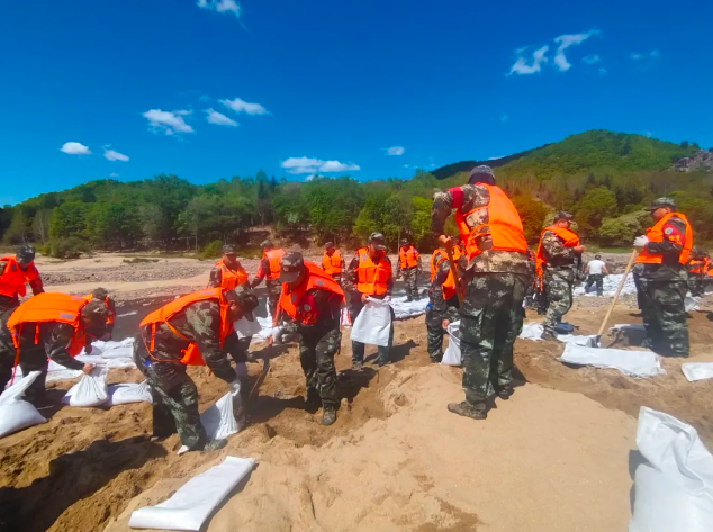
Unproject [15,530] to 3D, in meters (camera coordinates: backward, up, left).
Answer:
(-2.52, -1.79, 2.31)

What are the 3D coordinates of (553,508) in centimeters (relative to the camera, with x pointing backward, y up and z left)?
(-192, -125, -102)

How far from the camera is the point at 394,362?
5.08m

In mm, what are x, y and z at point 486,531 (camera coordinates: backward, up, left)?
(-1854, -1320, -646)

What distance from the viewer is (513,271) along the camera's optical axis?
2672 mm

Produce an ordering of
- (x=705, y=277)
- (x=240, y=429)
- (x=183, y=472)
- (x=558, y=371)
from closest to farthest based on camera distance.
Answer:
(x=183, y=472) → (x=240, y=429) → (x=558, y=371) → (x=705, y=277)

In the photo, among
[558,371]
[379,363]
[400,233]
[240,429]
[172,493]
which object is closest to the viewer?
[172,493]

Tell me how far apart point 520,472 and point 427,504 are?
0.59 meters

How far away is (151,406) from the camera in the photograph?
424 cm

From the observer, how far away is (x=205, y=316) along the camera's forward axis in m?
3.05

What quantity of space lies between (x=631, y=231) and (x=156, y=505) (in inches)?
1523

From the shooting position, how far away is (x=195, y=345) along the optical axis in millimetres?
3172

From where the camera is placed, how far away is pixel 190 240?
4156 centimetres

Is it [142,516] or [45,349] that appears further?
[45,349]

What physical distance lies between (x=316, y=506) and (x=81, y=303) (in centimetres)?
304

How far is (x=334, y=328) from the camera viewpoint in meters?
3.63

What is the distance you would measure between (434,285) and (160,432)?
10.8ft

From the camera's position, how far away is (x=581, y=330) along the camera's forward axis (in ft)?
19.6

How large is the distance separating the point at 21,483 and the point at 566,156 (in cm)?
9313

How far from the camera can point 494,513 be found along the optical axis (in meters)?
1.95

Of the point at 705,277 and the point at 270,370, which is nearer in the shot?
the point at 270,370

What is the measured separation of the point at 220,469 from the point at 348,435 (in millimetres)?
1064

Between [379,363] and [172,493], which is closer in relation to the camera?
[172,493]
